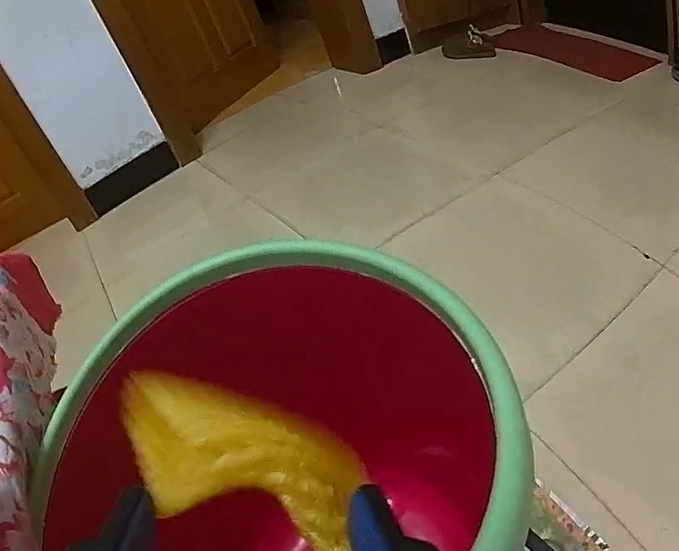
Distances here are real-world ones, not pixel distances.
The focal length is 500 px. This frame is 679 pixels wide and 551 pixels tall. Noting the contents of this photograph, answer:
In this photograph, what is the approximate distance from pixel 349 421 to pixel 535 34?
2393mm

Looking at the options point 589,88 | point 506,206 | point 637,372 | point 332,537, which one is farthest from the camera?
point 589,88

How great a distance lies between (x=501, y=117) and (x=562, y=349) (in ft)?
3.069

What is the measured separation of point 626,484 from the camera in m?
0.597

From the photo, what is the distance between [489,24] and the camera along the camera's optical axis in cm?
224.8

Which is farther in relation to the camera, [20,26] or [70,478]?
[20,26]

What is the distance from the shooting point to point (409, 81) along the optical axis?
1.889 metres

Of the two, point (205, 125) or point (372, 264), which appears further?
point (205, 125)

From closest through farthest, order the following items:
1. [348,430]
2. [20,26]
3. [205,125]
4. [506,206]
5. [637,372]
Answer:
[348,430] → [637,372] → [506,206] → [20,26] → [205,125]

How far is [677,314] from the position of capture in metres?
0.794

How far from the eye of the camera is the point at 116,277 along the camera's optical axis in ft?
4.395

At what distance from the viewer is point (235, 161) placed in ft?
5.544

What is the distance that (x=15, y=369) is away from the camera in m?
0.250

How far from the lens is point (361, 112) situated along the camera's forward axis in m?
1.742

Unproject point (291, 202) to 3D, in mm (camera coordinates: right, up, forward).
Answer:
(-128, 203, 1378)

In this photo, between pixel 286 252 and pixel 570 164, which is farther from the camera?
pixel 570 164

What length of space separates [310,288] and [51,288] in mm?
1454

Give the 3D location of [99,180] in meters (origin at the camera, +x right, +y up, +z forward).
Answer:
(-0.835, 0.369, 1.626)

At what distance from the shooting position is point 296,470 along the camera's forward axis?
0.453ft

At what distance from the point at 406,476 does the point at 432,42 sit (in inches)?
87.42

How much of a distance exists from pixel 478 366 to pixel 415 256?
0.899m

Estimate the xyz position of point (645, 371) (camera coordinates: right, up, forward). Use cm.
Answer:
(52.7, -13.1, 72.7)

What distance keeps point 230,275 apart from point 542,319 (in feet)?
2.415
